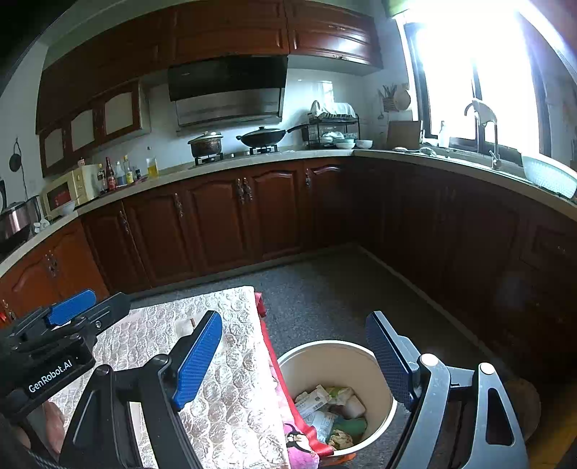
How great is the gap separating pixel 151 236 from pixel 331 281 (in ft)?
4.027

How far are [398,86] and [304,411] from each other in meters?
2.248

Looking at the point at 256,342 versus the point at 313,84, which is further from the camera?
the point at 313,84

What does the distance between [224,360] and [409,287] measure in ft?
4.321

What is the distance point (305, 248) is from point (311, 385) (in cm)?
124.8

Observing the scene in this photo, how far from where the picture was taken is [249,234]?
1490 millimetres

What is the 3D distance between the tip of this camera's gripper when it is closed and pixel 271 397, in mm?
223

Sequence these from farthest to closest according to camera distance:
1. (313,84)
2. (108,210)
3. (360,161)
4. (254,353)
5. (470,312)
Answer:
1. (313,84)
2. (360,161)
3. (108,210)
4. (470,312)
5. (254,353)

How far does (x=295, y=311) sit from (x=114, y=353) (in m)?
1.000

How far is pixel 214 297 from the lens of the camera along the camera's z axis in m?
0.534

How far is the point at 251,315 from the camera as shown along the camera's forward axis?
18.20 inches

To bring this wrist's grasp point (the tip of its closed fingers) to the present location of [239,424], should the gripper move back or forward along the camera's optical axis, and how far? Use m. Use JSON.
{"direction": "forward", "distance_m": 0.096}

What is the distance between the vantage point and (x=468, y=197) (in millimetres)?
754

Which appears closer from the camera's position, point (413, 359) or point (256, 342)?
point (413, 359)

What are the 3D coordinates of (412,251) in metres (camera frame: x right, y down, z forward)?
(0.750, -0.033, 1.214)

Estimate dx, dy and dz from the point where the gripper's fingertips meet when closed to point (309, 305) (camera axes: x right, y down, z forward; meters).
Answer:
(0.120, 0.246, 1.156)

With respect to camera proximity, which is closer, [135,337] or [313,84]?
[135,337]

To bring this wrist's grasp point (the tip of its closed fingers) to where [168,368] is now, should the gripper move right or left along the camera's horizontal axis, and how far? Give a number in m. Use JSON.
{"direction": "left", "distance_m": 0.052}

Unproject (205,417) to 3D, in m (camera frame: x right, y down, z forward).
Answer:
(-0.123, 0.235, 0.247)

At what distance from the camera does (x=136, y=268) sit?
127.0 centimetres

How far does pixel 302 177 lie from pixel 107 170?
1.466 metres

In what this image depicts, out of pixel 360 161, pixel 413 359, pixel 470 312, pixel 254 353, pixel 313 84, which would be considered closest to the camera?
pixel 413 359

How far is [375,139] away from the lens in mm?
1873

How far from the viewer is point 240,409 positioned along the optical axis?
0.254 meters

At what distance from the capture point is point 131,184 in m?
1.206

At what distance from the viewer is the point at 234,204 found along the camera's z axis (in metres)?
1.362

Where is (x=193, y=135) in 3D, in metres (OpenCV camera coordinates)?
(-0.776, -0.983, 1.495)
